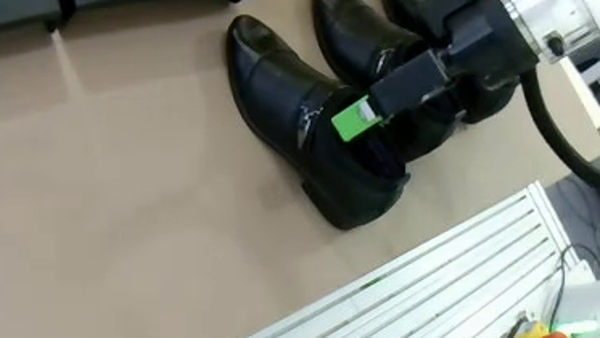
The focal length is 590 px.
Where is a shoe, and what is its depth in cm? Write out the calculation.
Position in the image: (354, 181)
Edges: (272, 147), (346, 85)
Apparent span = sqrt((346 - 272)^2 + (147 - 85)^2) = 97 px
Actual span: about 10.1 cm
Distance = focal length * actual span / apparent span = 590 * 10.1 / 97 = 61.4 cm
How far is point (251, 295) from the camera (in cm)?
56.1
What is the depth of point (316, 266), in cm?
60.8
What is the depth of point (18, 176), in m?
0.479
